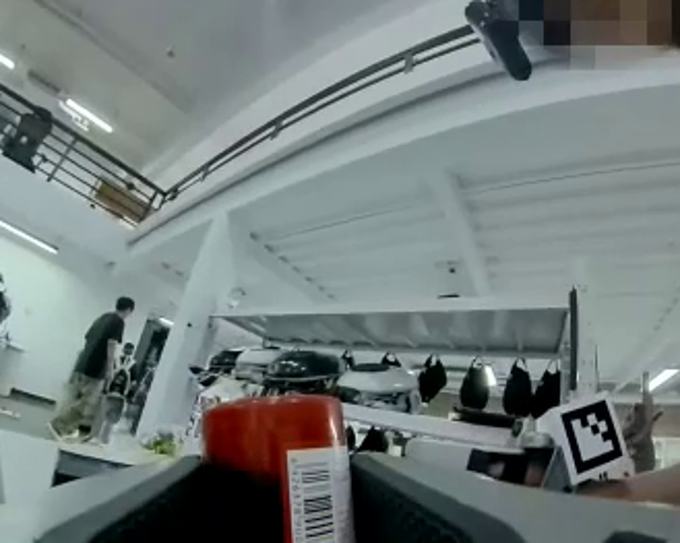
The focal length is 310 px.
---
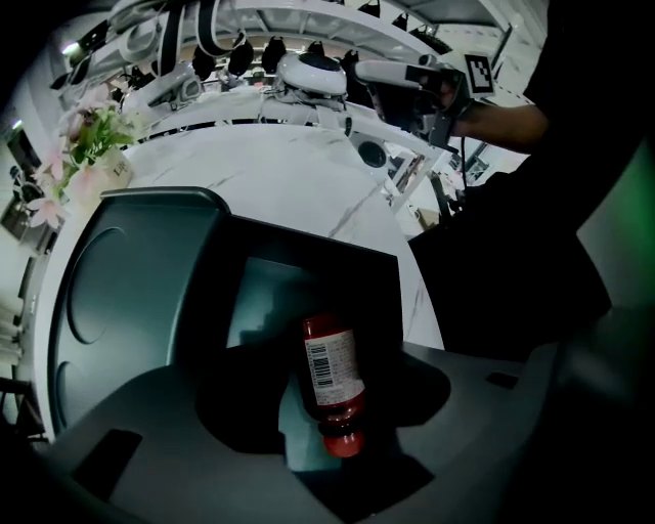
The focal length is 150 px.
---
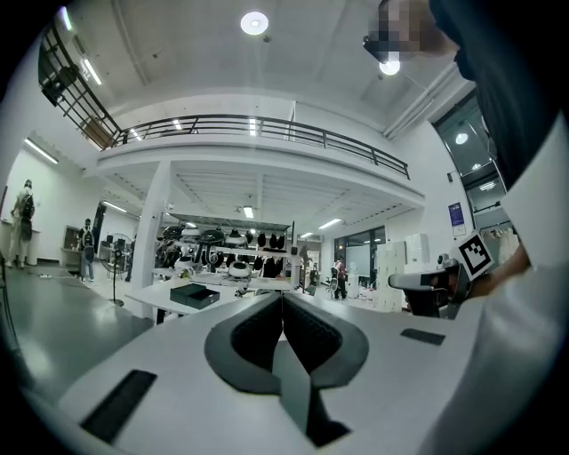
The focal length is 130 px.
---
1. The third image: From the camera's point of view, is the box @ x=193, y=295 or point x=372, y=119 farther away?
That's point x=372, y=119.
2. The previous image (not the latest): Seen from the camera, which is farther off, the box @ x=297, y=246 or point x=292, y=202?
Point x=292, y=202 is more distant.
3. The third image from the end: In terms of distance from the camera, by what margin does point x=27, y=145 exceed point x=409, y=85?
About 4.3 feet further away.
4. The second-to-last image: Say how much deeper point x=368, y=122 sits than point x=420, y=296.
Roughly 1.2 feet.
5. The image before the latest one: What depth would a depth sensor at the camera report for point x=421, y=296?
It's roughly 0.6 feet from the lens.
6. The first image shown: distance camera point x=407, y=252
It's about 9.1 feet away.
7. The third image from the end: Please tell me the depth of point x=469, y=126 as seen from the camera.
Roughly 4.4 feet from the viewpoint.
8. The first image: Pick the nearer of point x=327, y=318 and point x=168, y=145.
Point x=327, y=318.
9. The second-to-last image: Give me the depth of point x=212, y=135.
About 0.8 feet from the camera.
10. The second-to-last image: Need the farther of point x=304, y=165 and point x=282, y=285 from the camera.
Point x=304, y=165 is deeper.
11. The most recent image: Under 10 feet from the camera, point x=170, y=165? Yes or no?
Yes
